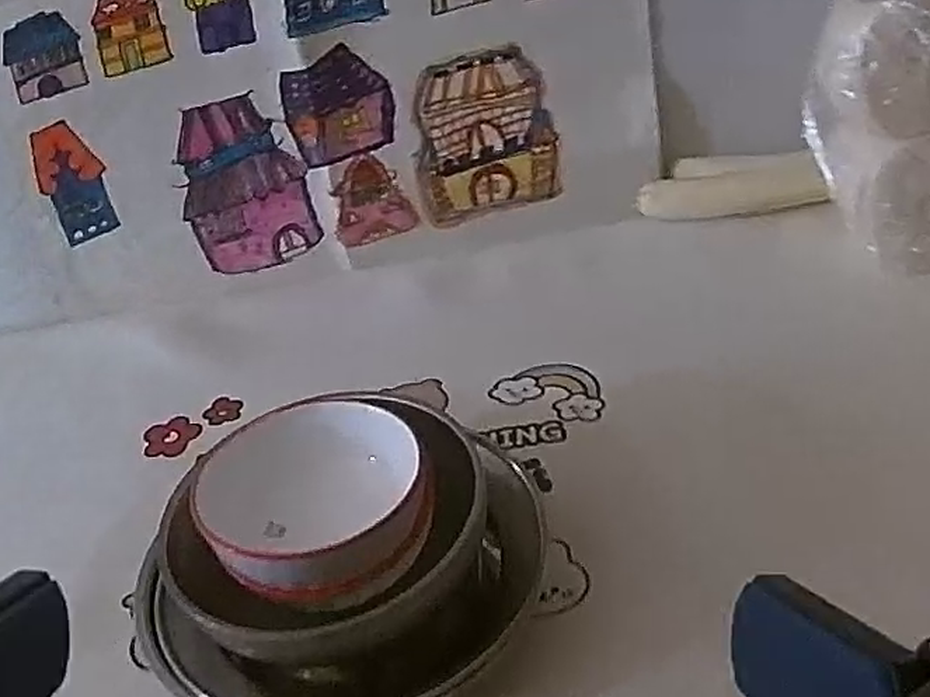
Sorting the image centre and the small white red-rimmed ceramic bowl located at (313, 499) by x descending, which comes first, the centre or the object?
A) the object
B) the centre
B) the centre
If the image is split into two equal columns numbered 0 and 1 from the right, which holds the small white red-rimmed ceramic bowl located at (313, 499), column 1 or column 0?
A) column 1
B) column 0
A) column 1
